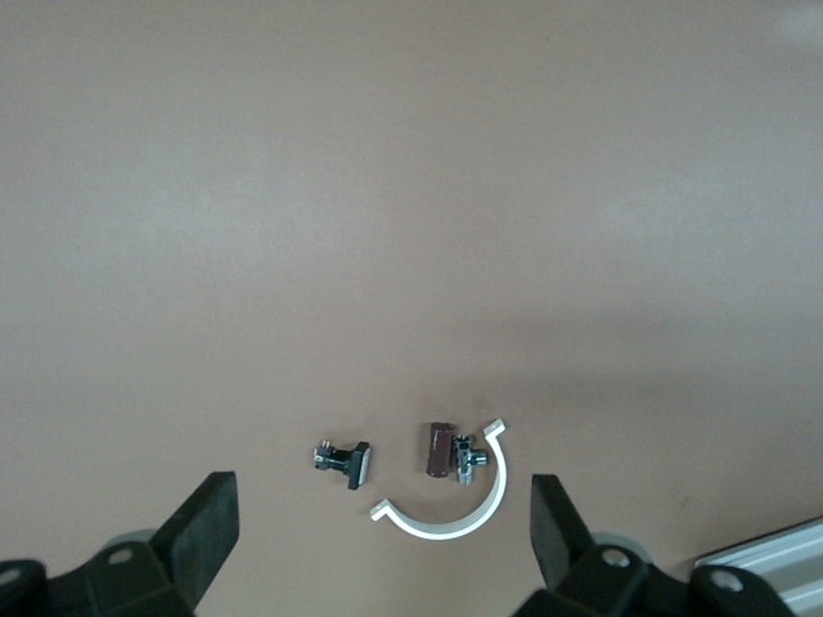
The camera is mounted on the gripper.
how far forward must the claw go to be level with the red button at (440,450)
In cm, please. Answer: approximately 42.4 cm
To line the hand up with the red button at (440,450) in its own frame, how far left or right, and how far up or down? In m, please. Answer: right 0.039 m; down 0.139 m
